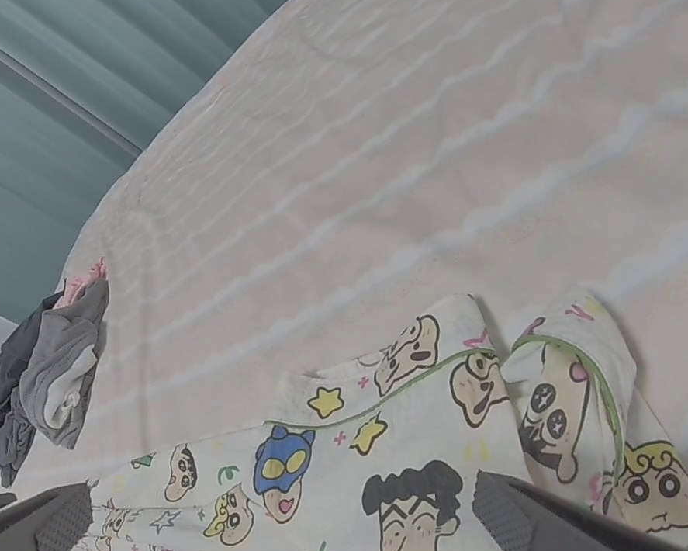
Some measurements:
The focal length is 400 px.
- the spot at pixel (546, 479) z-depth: 0.135m.
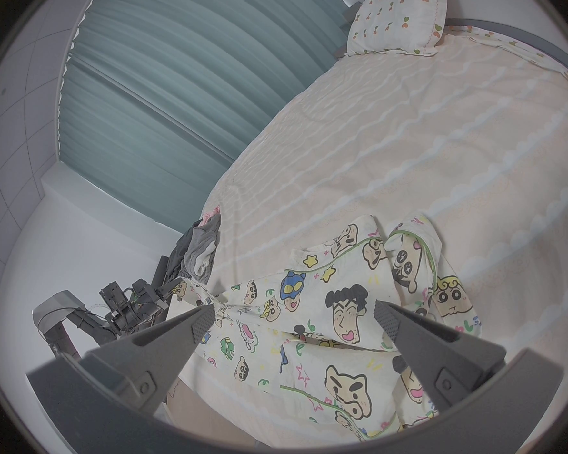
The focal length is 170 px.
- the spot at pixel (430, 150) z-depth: 0.165m.
